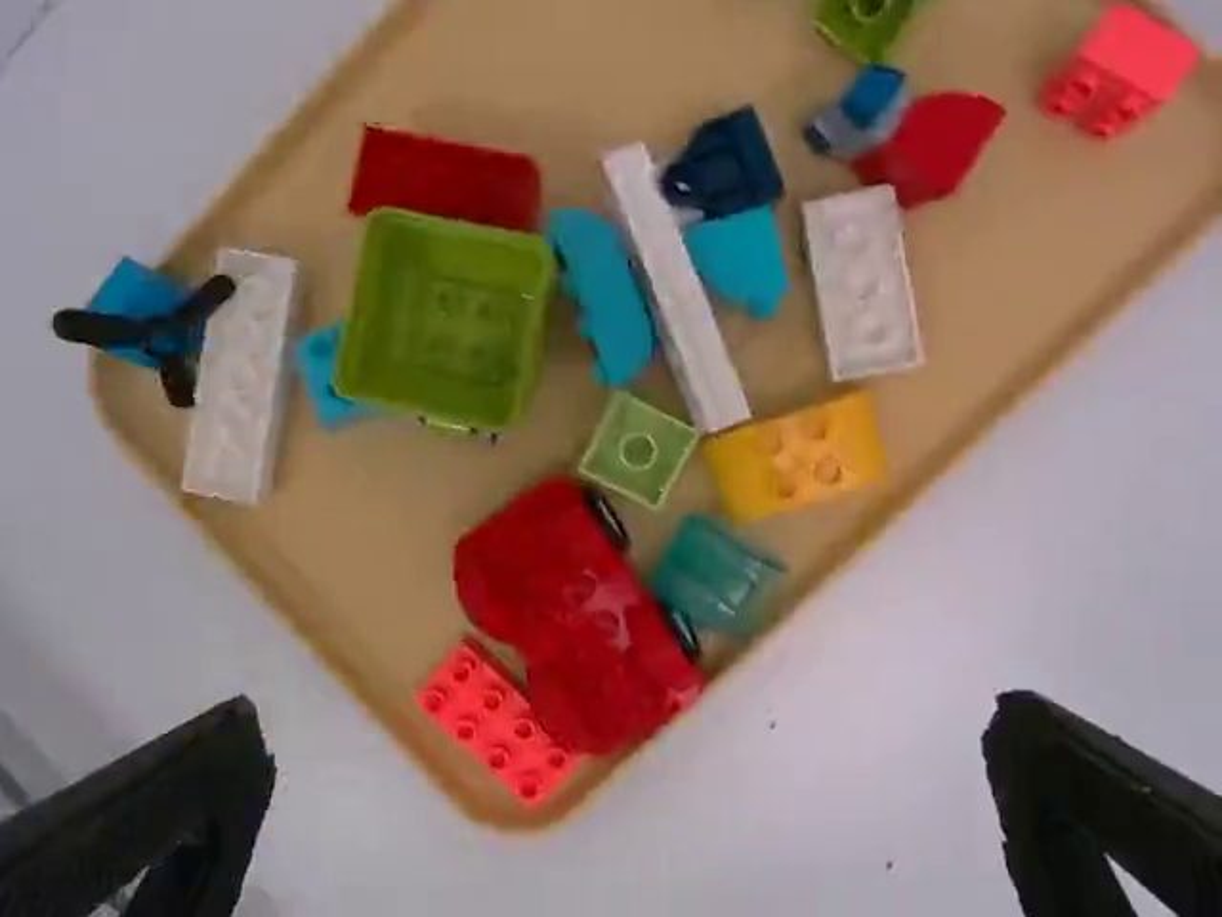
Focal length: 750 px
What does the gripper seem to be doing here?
It seems to be positioned over a tray of toy bricks, perhaps to pick some up or sort them.

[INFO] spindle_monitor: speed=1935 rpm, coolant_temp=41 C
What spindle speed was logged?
1935 rpm

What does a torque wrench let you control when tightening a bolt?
How much torque is applied

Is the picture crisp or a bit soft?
It's a bit soft, with fine details slightly blurred.

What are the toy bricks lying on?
A tan tray

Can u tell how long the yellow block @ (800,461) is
2.4 inches

